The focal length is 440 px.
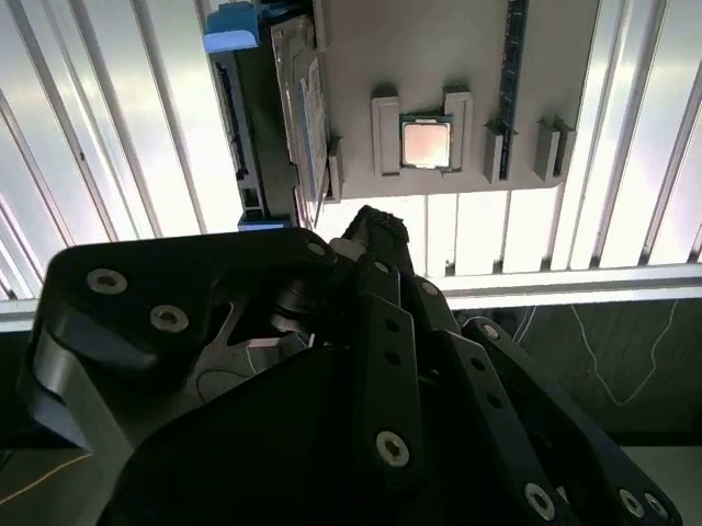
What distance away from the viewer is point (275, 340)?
0.105 metres

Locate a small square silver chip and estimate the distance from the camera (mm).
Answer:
[425, 143], 296 mm

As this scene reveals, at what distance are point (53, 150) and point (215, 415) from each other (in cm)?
34.6

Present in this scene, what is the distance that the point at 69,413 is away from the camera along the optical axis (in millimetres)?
76

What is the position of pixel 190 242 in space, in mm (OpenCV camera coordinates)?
(-34, -4, 92)

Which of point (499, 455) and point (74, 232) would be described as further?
point (74, 232)

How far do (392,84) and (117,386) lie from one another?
262 millimetres

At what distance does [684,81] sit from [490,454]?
12.99 inches

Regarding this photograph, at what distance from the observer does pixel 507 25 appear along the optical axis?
0.263m

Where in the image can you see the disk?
[299,110]

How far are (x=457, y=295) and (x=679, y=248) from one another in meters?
0.182

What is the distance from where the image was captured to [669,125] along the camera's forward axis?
301mm

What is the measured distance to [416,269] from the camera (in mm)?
372

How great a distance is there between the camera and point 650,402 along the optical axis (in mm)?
1674

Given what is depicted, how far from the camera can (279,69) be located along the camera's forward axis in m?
0.146

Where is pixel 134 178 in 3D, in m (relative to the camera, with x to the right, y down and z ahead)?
(-0.166, -0.064, 0.336)

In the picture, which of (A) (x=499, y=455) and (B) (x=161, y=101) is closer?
(A) (x=499, y=455)

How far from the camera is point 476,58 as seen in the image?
0.274 meters

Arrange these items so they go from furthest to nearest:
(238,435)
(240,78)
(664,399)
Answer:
(664,399), (240,78), (238,435)
